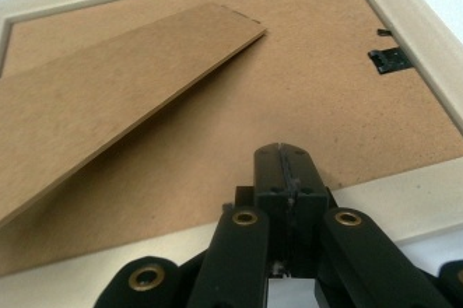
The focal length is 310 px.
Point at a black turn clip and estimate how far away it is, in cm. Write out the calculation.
Position in the image: (388, 59)
Edge pixels: (374, 63), (406, 56)
Span in pixels = sqrt((406 - 374)^2 + (63 - 56)^2) = 33 px
Physical span ≈ 1.9 cm
Depth = focal length * physical span / span in pixels = 310 * 1.9 / 33 = 17.8 cm
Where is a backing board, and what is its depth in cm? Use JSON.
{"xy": [287, 100], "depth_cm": 15.8}
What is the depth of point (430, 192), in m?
0.11
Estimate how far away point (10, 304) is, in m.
0.10
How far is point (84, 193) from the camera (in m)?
0.13
